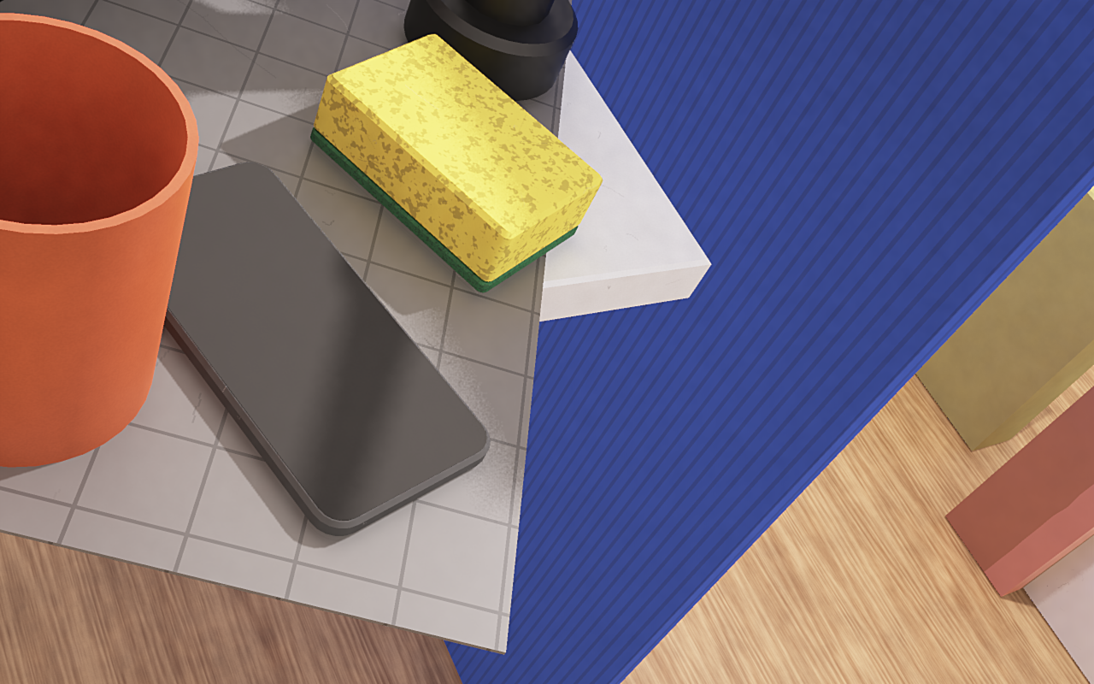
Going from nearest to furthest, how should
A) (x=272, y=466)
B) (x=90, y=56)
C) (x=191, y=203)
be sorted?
(x=90, y=56) → (x=272, y=466) → (x=191, y=203)

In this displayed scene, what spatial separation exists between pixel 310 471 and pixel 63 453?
3.02 inches

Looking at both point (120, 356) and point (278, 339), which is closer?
point (120, 356)

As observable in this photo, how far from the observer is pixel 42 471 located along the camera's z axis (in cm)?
37.3

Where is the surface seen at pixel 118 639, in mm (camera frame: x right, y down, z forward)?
(-453, 314, 1268)

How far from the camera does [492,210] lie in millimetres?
470

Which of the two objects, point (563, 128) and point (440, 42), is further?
point (563, 128)

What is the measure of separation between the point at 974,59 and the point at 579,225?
0.983ft

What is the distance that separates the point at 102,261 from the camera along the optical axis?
31.4 cm

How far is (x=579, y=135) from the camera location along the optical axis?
58.3cm

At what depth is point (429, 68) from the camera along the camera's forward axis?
51.2cm

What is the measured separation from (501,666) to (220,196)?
3.041 feet

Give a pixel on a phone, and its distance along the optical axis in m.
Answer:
[310, 356], 0.428 m

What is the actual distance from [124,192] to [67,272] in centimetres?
8.1

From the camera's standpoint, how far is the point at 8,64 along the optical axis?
350mm

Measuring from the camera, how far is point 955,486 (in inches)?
74.19

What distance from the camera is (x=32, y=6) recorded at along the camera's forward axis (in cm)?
50.1

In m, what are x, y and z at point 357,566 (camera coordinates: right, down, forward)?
(-0.062, 0.073, 0.392)
